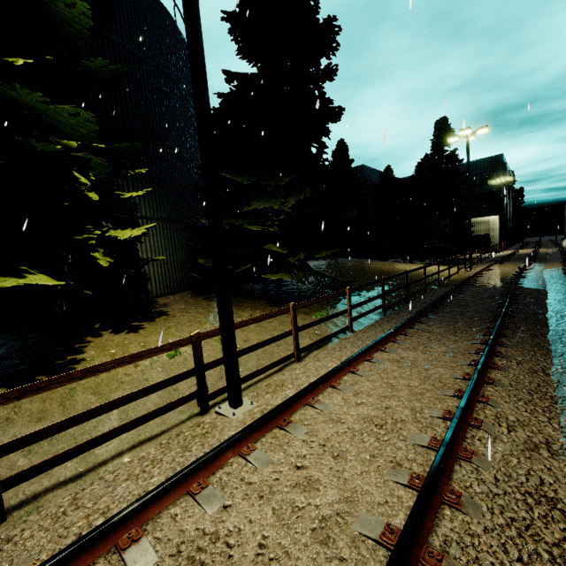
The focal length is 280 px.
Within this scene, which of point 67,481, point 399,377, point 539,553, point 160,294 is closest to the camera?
point 539,553

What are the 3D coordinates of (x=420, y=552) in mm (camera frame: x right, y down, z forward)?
(1061, 2078, 2184)

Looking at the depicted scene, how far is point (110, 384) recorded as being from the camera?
5.22 metres

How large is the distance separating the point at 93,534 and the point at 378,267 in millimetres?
22031

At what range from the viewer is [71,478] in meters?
3.58

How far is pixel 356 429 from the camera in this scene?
12.6 feet

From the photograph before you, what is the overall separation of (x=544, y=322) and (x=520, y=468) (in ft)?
22.4

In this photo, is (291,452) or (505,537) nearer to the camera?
(505,537)

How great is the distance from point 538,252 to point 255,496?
137 feet

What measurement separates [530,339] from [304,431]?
6141 mm

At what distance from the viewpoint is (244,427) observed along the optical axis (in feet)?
12.2

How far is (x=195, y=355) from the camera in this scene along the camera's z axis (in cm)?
471

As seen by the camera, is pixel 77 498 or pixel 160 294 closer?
pixel 77 498

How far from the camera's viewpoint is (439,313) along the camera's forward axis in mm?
9445

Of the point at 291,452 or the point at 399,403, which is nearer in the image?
the point at 291,452

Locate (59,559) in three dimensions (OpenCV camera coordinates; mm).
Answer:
(-1758, 2176, 2229)

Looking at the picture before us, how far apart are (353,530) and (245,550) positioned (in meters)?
0.94

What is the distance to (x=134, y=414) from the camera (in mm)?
4875

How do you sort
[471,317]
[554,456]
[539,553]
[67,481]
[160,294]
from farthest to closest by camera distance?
[160,294] → [471,317] → [67,481] → [554,456] → [539,553]

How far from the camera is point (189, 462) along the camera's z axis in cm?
345

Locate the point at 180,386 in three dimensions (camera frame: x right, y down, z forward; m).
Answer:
(-2.06, 2.10, 5.71)

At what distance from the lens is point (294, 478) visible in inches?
121

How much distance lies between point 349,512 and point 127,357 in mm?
3307
